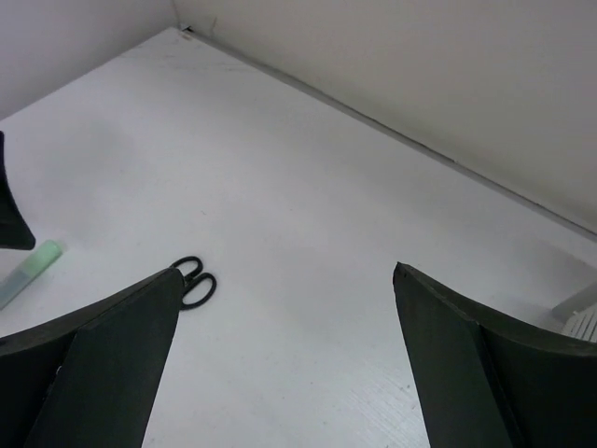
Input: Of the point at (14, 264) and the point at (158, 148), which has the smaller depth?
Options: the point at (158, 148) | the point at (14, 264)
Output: the point at (14, 264)
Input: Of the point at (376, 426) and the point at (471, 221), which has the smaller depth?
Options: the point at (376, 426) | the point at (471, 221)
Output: the point at (376, 426)
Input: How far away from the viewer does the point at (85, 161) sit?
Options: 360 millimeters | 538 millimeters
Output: 538 millimeters
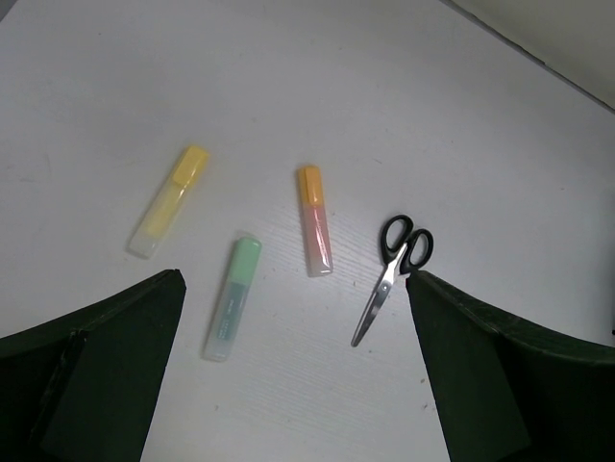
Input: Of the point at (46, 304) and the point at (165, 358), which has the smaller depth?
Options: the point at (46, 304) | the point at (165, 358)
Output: the point at (165, 358)
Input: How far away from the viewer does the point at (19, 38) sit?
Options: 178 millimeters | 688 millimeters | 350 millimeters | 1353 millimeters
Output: 350 millimeters
